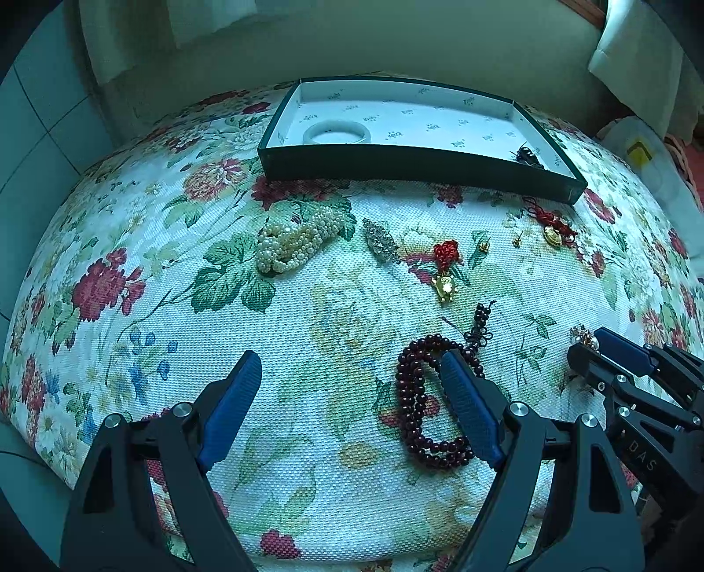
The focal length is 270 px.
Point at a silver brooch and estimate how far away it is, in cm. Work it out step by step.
Position in the image: (380, 240)
Endpoints: (368, 249), (391, 234)
Apparent size = sqrt((391 - 368)^2 + (249 - 234)^2) = 27 px
True size: about 1.8 cm
Distance = focal length * true size / apparent size = 270 * 1.8 / 27 = 18.0 cm
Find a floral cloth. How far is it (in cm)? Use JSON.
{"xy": [131, 352], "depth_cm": 14.1}
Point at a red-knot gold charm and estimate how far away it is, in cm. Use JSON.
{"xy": [442, 275], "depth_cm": 16.8}
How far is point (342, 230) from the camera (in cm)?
19.2
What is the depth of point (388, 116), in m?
0.289
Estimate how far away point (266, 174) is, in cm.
21.4
